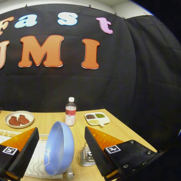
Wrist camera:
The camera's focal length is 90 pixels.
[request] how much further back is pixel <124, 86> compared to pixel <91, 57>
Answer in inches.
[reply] 6.2 inches.
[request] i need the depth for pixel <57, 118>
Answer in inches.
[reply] 20.5 inches.
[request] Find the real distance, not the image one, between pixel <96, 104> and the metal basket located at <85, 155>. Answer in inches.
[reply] 22.5 inches.
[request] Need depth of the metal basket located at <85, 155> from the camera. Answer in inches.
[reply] 8.5 inches.
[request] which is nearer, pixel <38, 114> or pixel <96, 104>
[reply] Pixel <38, 114>.
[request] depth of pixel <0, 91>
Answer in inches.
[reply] 17.7 inches.
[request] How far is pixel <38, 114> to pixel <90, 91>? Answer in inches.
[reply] 17.4 inches.
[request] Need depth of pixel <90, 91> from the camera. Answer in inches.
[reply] 28.7 inches.
